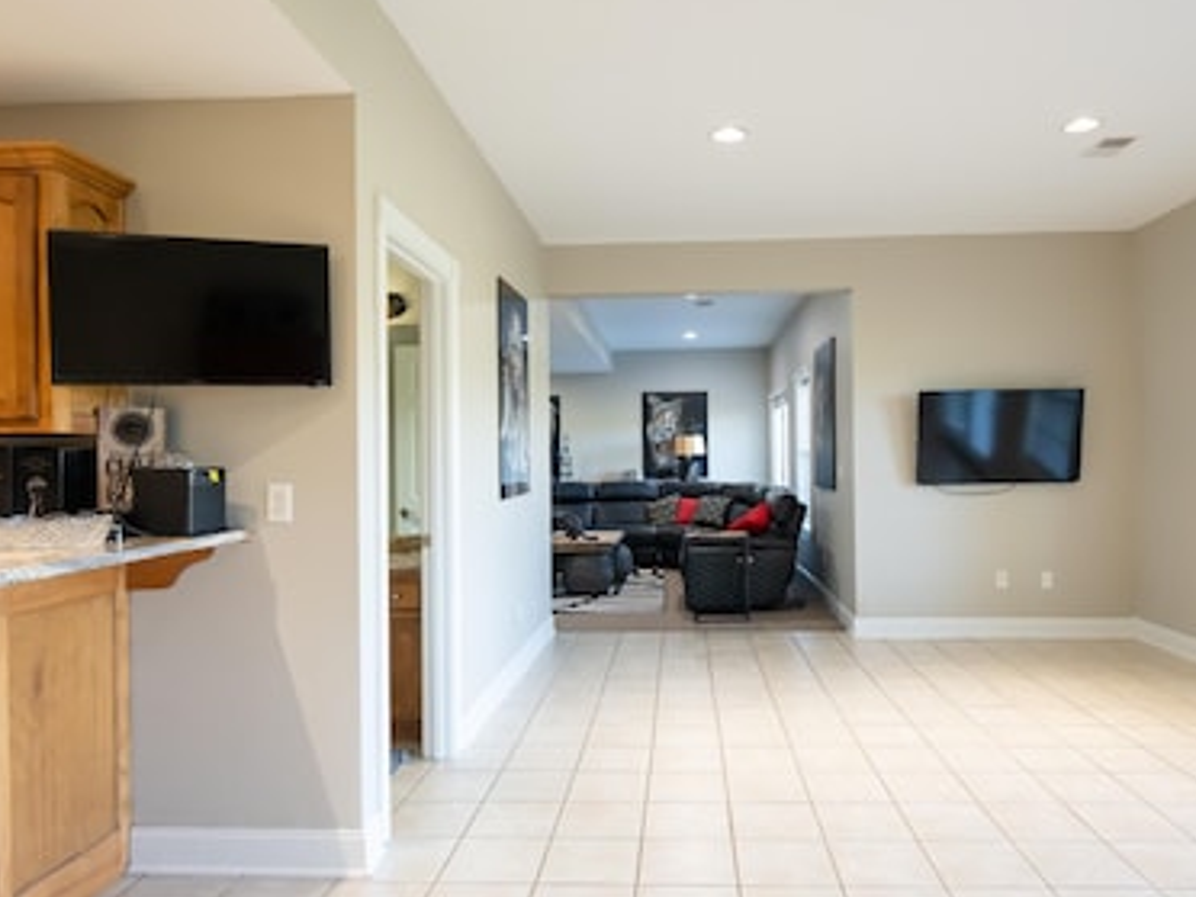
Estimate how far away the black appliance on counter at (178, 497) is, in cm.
248.6
